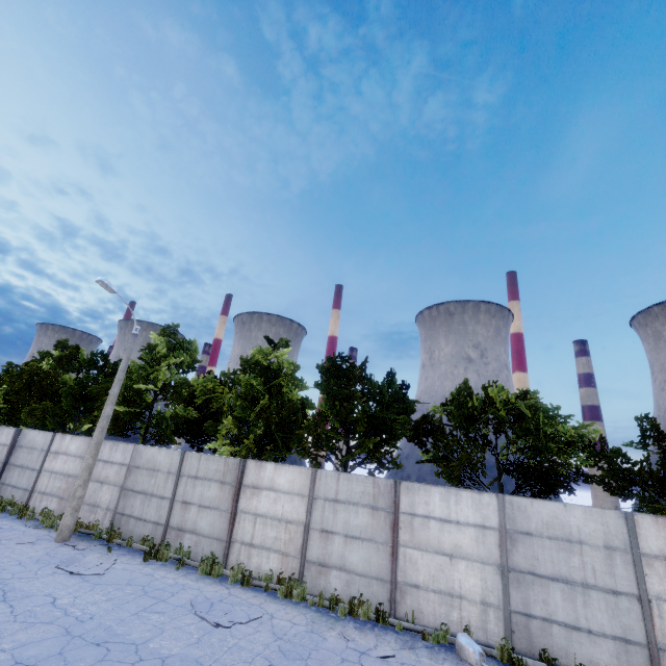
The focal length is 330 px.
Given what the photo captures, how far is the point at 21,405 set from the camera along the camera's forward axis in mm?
24109

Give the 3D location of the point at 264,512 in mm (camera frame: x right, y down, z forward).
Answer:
(-2488, 6553, 12156)

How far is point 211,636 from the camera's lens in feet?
25.2

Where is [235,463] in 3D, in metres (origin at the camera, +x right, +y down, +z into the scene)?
(-3.84, 5.15, 13.14)

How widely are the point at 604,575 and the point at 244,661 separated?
8924 mm

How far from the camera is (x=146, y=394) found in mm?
20703

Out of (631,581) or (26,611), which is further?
(631,581)

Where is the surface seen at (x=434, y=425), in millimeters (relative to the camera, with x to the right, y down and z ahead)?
(4854, 4406, 15930)

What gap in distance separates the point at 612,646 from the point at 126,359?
18.8 meters

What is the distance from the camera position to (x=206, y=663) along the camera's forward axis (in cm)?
671

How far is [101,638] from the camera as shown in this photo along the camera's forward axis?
7.09m

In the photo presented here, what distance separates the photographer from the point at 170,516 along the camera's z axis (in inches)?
527

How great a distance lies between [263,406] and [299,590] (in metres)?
8.72

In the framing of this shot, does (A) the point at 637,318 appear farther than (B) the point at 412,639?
Yes

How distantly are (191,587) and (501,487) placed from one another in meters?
13.1

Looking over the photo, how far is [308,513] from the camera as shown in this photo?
11555 mm

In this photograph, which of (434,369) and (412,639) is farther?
(434,369)

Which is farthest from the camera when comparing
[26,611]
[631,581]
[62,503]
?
[62,503]

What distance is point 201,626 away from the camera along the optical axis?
802 cm

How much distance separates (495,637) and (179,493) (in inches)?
460

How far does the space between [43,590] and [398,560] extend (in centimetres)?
975

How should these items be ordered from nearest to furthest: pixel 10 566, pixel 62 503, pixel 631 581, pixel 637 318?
pixel 631 581, pixel 10 566, pixel 62 503, pixel 637 318

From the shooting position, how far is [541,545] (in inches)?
360
